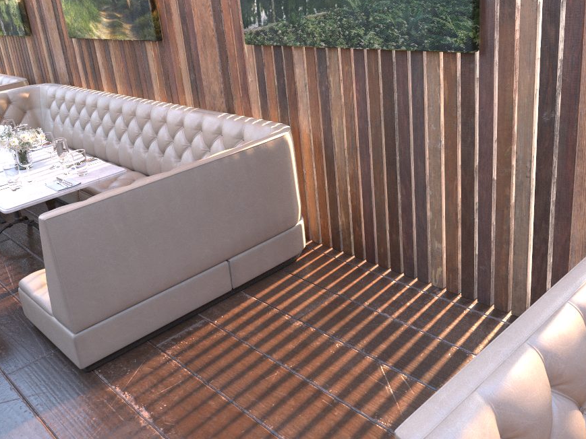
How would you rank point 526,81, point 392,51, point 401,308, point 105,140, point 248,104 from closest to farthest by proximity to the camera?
point 526,81 < point 392,51 < point 401,308 < point 248,104 < point 105,140

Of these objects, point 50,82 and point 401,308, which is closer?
point 401,308

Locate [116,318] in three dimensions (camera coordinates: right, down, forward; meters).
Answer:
(-0.89, 0.50, 3.03)

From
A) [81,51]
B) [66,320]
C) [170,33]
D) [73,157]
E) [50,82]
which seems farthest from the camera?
[50,82]

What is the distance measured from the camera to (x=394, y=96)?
3191mm

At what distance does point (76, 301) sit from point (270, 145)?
1373 millimetres

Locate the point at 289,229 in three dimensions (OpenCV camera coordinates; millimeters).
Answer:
(-22, 64, 3769)

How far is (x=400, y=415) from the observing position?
2.57 metres

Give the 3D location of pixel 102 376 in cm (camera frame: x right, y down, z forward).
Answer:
(-94, 77, 299)

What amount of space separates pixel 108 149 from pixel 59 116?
3.70ft

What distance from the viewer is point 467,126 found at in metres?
2.93

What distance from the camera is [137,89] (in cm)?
523

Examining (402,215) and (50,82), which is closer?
(402,215)

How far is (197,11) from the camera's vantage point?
4.17 m

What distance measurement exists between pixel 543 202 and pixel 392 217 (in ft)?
3.03

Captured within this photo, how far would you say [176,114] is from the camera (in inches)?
177

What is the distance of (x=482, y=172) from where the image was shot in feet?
9.71

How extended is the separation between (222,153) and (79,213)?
87 cm

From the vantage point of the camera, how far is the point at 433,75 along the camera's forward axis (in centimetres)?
296

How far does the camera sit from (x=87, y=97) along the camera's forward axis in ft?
18.2

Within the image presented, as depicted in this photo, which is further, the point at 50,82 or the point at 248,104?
the point at 50,82

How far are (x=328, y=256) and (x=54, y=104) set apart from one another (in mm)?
3762

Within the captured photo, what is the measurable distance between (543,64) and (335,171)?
148 centimetres
